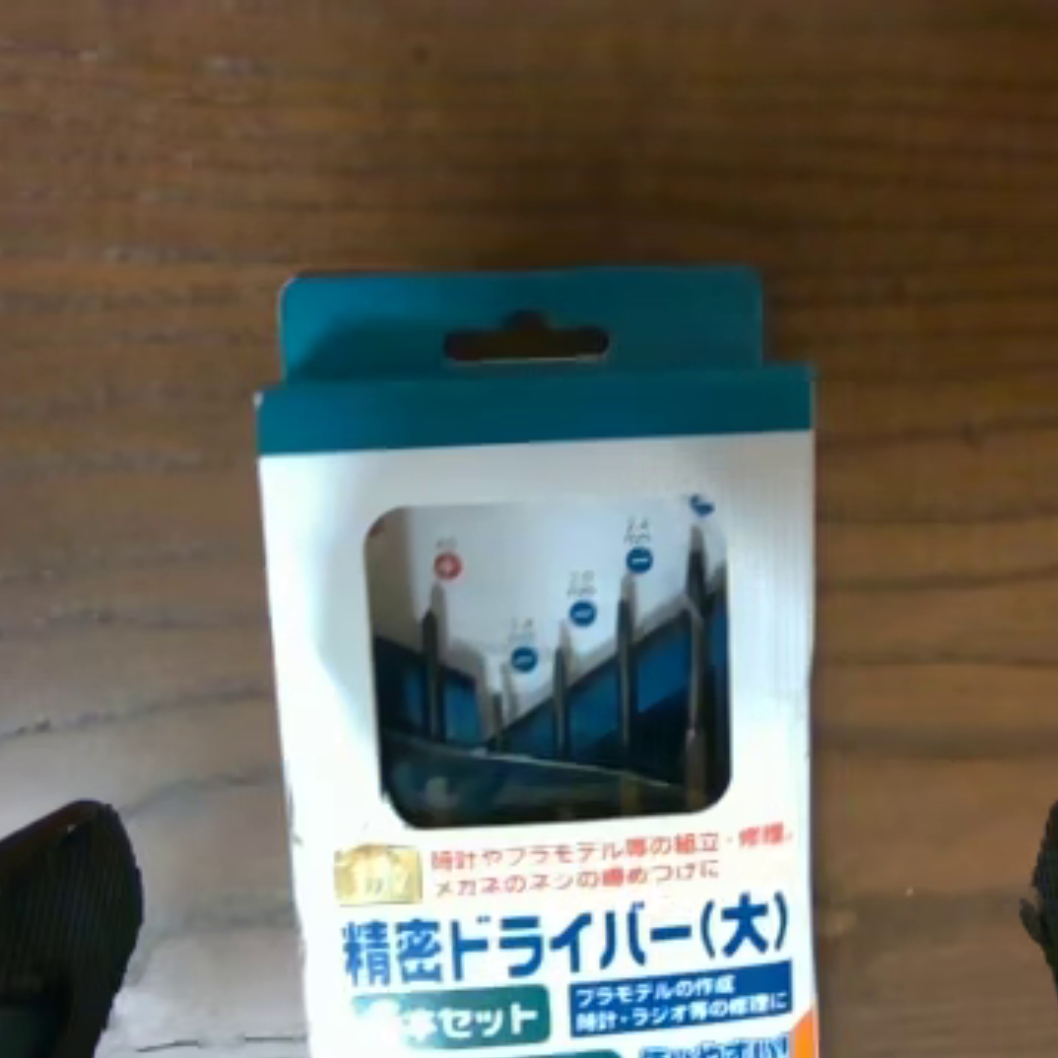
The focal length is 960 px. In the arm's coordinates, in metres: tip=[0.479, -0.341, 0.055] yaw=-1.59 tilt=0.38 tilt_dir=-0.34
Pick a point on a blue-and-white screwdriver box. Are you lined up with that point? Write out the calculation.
Blue-and-white screwdriver box: pixel (539, 427)
Where the gripper would land: (531, 755)
Offset right in the image: about 0.001 m
Offset up in the image: about 0.046 m
Image right, in the arm's axes = (cos(yaw), sin(yaw)) = (cos(-1.59), sin(-1.59)) = (-0.019, -1.000)
Image up, in the arm's axes = (-sin(yaw), cos(yaw)) = (1.000, -0.019)
Move = offset right * image right + offset up * image up = 0.001 * (-0.019, -1.000) + 0.046 * (1.000, -0.019) = (0.046, -0.002) m
Goal = tip + move = (0.479, -0.341) + (0.046, -0.002) = (0.525, -0.343) m
Distance to move = sqrt(0.046^2 + (-0.002)^2) = 0.046 m
Lined up (within 0.02 m)? 0.046 >= 0.02, so no
